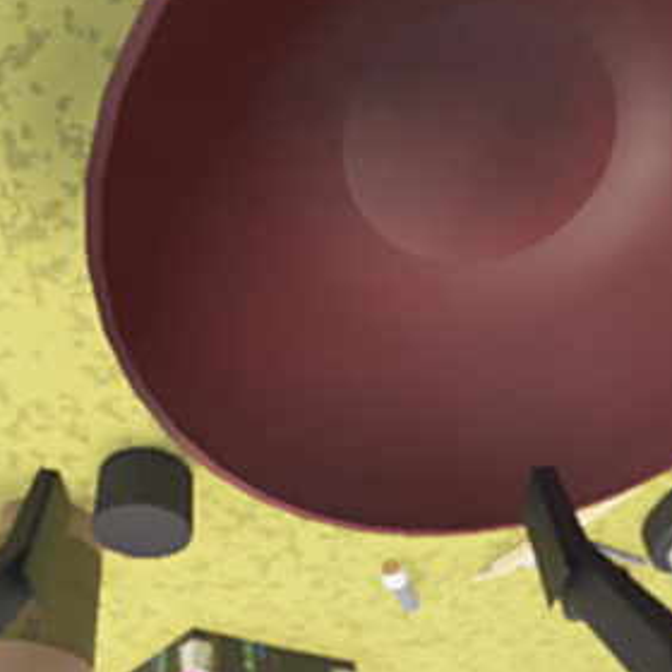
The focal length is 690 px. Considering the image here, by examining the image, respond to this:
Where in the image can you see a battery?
[399,584]

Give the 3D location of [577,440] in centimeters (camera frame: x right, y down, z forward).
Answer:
(7.3, 3.2, 20.1)

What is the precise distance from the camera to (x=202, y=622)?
33.8cm

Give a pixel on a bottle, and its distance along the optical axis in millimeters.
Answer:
(42, 658), 206 millimeters

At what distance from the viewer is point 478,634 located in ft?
1.287

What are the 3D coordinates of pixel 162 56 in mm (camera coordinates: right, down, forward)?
(-29, -46, 106)

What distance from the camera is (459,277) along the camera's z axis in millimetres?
203

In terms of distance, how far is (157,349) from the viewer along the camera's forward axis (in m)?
0.144

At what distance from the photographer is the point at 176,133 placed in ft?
0.429

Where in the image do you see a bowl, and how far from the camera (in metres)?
(495,147), 0.178 metres

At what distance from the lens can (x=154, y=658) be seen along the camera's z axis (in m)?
0.356

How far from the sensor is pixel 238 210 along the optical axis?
162 mm

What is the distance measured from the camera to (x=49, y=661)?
0.207 meters

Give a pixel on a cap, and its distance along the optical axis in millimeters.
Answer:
[145,502], 224 millimeters
